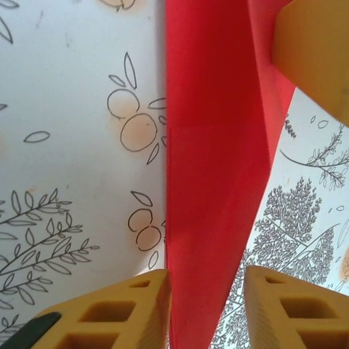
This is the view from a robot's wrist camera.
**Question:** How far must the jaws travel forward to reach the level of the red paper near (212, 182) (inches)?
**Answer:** 1.0

